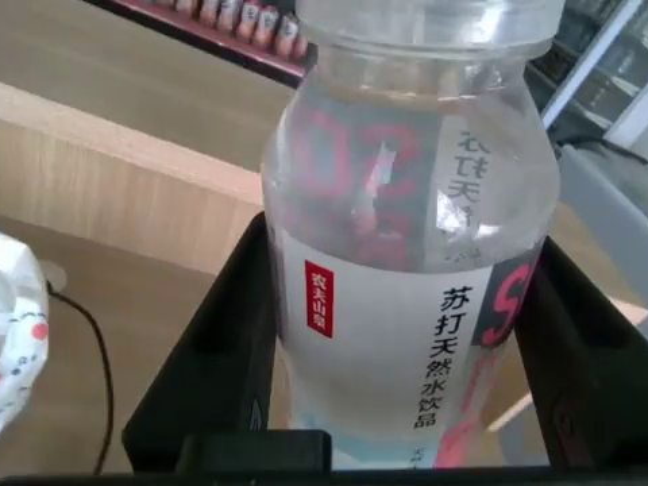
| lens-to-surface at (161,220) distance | 21.3 in |
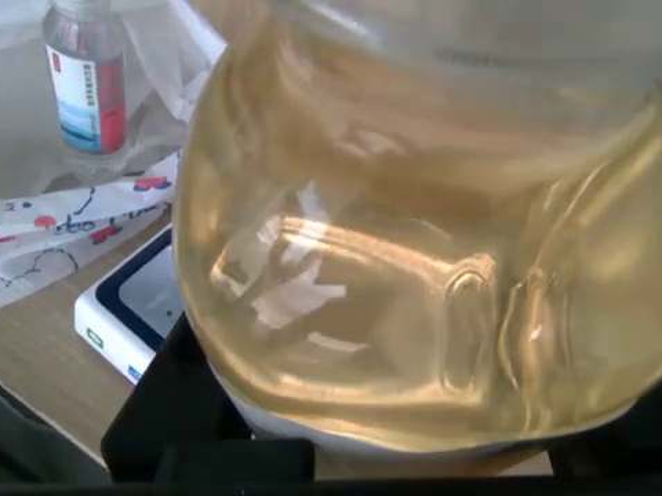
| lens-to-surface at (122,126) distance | 16.8 in |
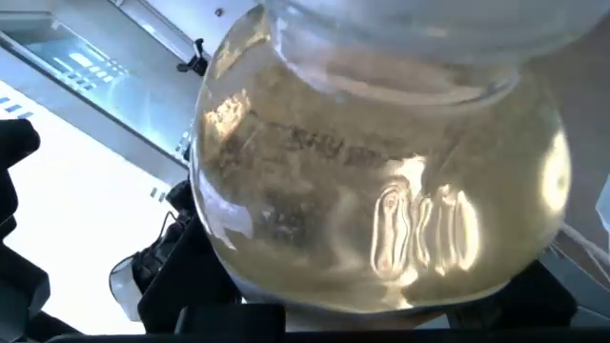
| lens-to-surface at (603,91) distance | 20.7 in |
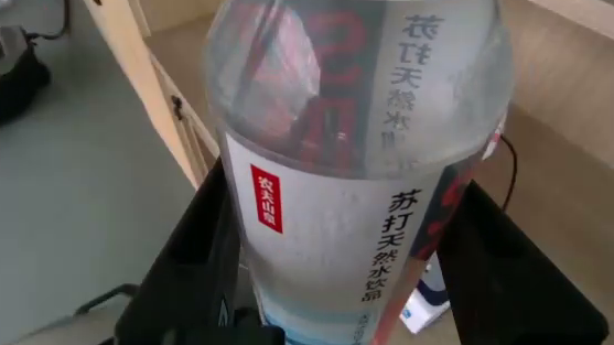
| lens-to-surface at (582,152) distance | 22.9 in |
